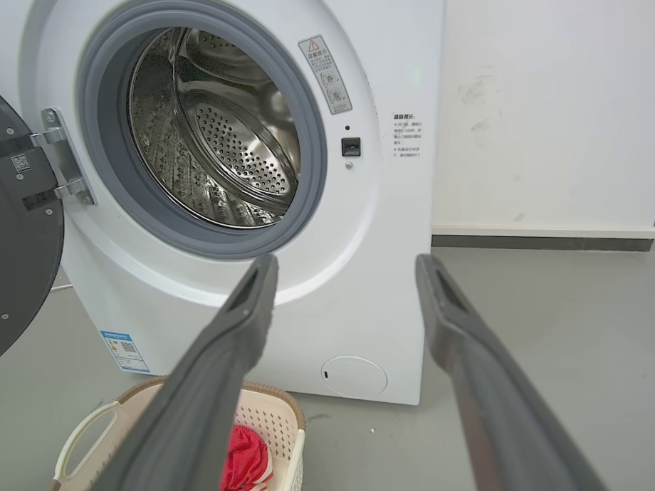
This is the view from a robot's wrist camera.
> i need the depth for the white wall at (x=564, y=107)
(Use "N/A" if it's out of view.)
It's 832 mm away.
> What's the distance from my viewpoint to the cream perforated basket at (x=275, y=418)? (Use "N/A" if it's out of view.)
It's about 544 mm away.
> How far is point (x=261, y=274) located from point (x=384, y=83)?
Looks like 319 mm.
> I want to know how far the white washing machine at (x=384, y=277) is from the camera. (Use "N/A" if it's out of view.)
About 481 mm from the camera.
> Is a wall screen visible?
No
